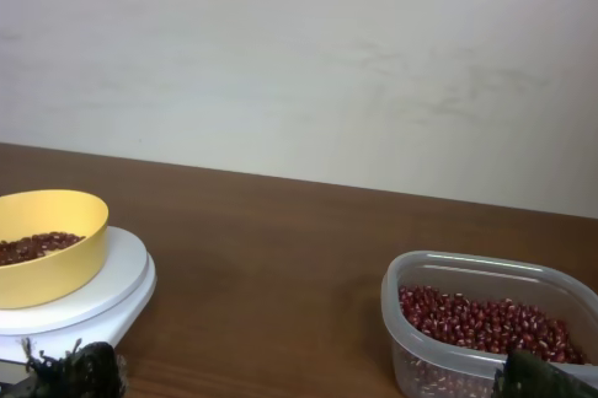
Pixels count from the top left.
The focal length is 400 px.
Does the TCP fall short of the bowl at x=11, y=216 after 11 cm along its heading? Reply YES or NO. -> YES.
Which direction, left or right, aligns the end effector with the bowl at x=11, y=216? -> Left.
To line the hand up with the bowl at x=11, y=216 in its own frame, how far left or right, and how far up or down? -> Left: 26.1 cm, then down: 6.7 cm.
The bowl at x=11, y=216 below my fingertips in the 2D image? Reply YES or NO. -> NO.
